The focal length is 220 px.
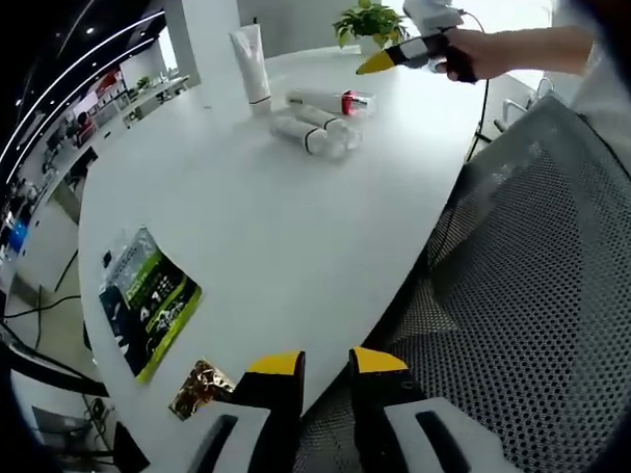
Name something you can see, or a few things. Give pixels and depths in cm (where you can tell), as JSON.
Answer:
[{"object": "green-black printed packet", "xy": [146, 297], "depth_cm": 16.4}, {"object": "small gold foil sachet", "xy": [200, 388], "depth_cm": 12.0}, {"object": "green potted plant", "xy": [368, 22]}]

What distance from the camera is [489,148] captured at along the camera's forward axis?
0.715 feet

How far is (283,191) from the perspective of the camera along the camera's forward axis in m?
0.23

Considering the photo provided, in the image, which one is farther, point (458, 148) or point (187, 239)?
point (458, 148)

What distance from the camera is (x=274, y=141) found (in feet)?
0.95

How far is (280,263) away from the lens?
17.7cm

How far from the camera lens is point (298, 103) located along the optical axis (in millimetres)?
345

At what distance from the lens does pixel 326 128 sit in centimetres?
25.8

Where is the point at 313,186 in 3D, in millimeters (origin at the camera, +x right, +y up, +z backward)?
(-2, 52, -225)

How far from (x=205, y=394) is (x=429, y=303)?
0.627 feet

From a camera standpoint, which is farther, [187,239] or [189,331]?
[187,239]

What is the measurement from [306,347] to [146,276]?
0.18m

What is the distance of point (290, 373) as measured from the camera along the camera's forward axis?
0.07 meters

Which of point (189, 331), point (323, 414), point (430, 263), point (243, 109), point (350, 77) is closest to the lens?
point (323, 414)

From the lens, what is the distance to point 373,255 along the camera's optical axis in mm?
173

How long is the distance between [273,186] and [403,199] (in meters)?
0.14

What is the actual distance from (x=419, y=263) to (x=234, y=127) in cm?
36.6

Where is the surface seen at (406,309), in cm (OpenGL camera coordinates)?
(7.3, -5.7, -15.8)
